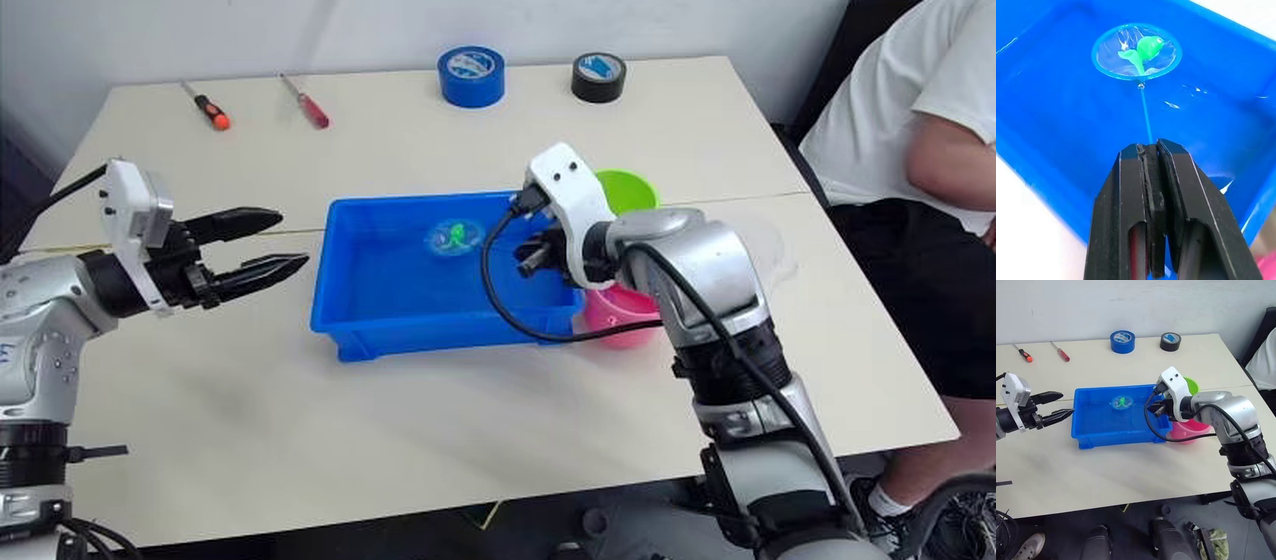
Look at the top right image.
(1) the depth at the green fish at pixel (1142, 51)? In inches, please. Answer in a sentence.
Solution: Seen from the camera, the green fish at pixel (1142, 51) lies at a depth of 7.5 inches.
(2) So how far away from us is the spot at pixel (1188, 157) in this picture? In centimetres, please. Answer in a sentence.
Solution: The distance between the lens and the spot at pixel (1188, 157) is 7.2 centimetres.
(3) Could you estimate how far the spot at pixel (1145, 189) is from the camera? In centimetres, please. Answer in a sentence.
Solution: The camera is separated from the spot at pixel (1145, 189) by 6.5 centimetres.
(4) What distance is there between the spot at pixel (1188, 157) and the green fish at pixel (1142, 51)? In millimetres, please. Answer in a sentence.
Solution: The spot at pixel (1188, 157) and the green fish at pixel (1142, 51) sit about 143 millimetres from each other.
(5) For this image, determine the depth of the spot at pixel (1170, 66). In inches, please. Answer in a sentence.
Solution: The estimated depth of the spot at pixel (1170, 66) from the camera is 7.0 inches.
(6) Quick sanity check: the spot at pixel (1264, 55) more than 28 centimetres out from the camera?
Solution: No.
